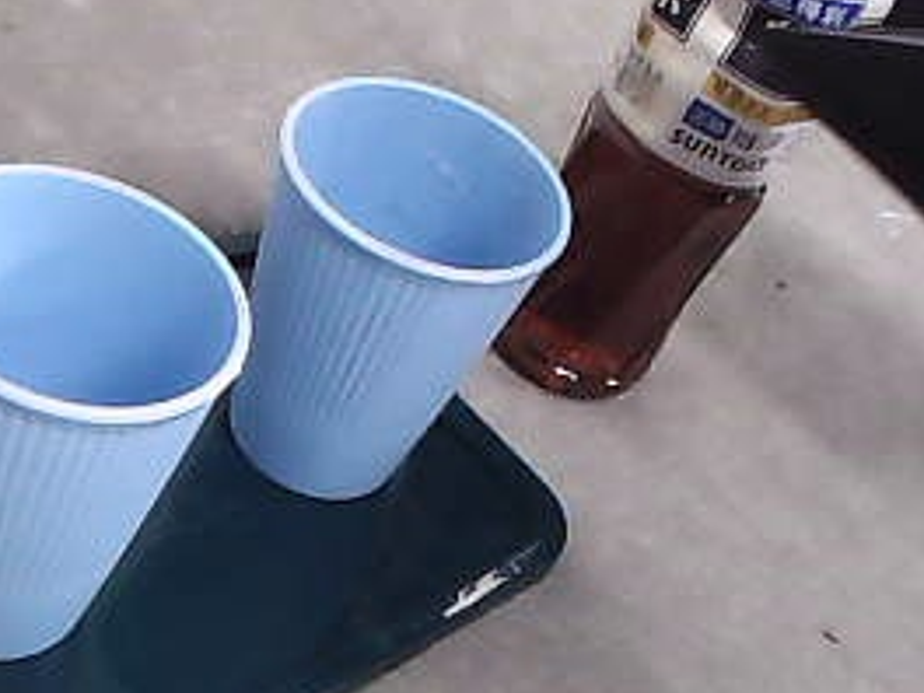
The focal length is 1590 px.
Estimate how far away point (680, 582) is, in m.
0.524
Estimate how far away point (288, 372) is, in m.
0.459
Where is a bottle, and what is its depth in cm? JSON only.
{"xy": [684, 131], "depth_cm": 48.6}
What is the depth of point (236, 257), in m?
0.568
